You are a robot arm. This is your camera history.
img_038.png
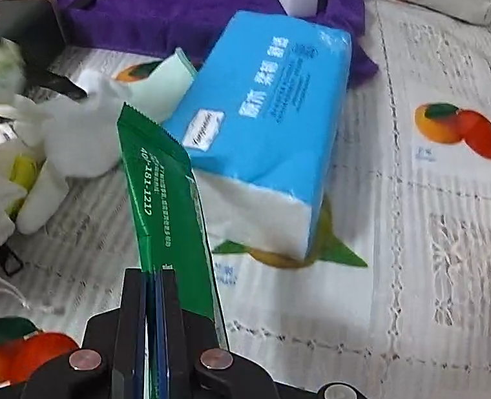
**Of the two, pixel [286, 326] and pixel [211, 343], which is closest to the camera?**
Pixel [211, 343].

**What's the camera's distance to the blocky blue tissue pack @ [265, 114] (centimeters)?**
20.4 centimeters.

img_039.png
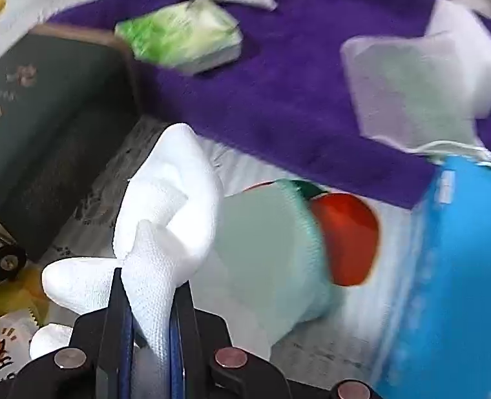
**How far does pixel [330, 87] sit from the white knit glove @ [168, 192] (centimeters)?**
17.5 centimeters.

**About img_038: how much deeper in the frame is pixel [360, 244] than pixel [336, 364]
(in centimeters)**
4.2 centimeters.

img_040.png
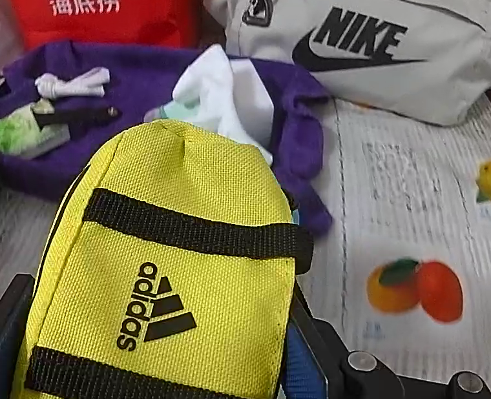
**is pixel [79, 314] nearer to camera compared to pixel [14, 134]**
Yep.

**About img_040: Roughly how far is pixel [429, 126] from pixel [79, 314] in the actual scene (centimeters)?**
42.6 centimeters.

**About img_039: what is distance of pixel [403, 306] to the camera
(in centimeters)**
16.0 centimeters.

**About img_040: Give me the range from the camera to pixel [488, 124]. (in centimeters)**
42.2 centimeters.

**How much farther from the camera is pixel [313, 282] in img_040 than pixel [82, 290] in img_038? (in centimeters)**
7.6 centimeters.

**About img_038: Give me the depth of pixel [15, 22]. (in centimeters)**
27.2 centimeters.

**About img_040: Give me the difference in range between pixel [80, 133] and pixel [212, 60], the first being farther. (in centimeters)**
5.0 centimeters.

